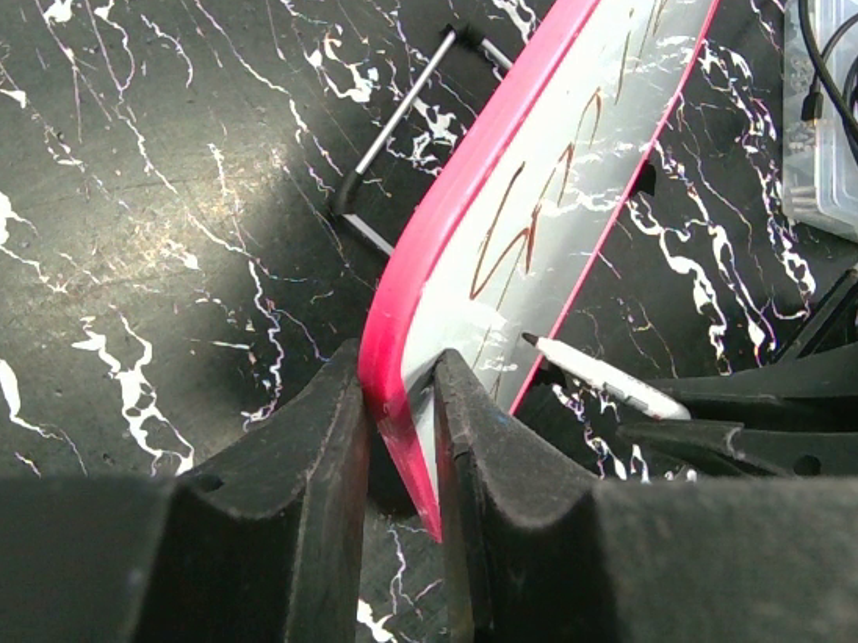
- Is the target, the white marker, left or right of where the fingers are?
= right
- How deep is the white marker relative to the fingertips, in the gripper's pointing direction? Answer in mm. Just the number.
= 48
